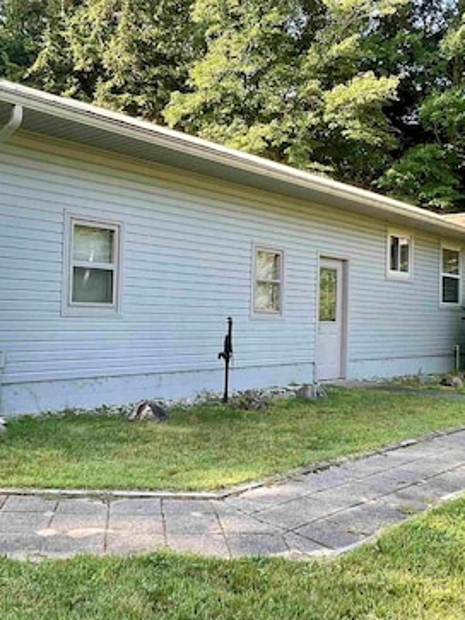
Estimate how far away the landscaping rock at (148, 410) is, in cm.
649.2
